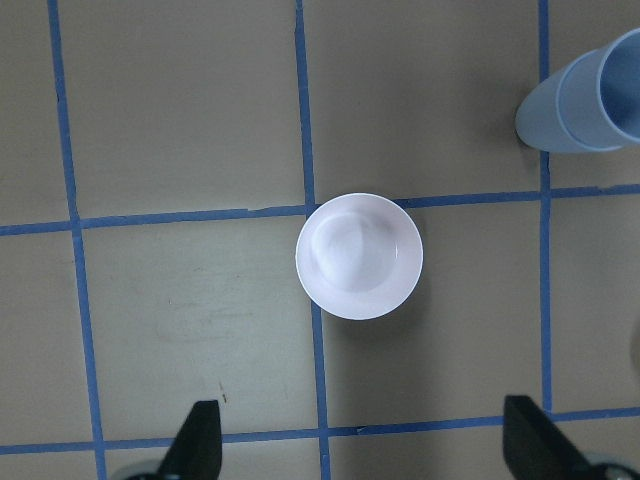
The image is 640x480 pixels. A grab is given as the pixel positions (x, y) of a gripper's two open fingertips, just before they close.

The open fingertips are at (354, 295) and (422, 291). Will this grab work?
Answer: No

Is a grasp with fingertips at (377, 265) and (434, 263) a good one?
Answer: Yes

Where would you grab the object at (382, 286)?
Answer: [[365, 242], [434, 238]]

